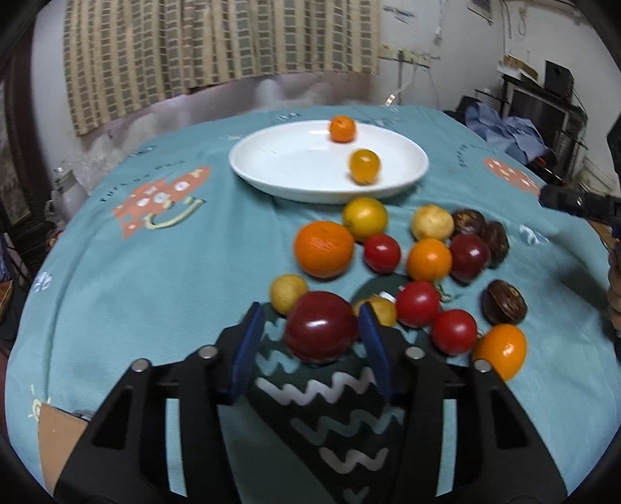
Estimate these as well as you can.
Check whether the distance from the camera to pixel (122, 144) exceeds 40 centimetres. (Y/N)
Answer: Y
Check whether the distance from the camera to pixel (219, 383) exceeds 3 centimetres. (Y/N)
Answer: Y
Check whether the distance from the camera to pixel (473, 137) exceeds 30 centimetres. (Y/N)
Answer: Y
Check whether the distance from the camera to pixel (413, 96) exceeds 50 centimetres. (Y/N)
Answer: Y
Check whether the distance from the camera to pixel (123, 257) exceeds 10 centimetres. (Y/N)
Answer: Y
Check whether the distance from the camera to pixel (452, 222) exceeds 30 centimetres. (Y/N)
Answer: N
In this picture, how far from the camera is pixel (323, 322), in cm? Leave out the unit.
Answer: 11.3
